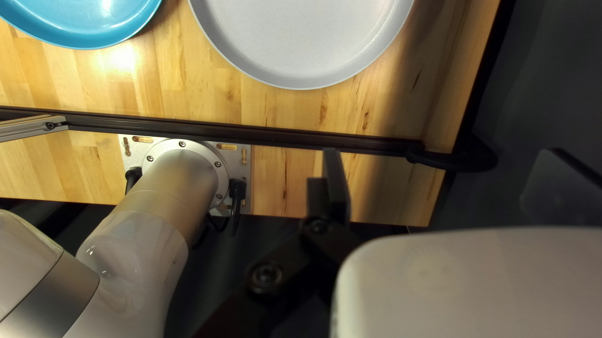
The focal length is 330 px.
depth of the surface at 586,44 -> 343 millimetres
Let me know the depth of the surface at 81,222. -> 642 millimetres
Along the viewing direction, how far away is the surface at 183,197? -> 380 millimetres
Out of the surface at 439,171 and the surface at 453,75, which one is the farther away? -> the surface at 439,171
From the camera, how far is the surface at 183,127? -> 456 millimetres
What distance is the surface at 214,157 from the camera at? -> 472 millimetres
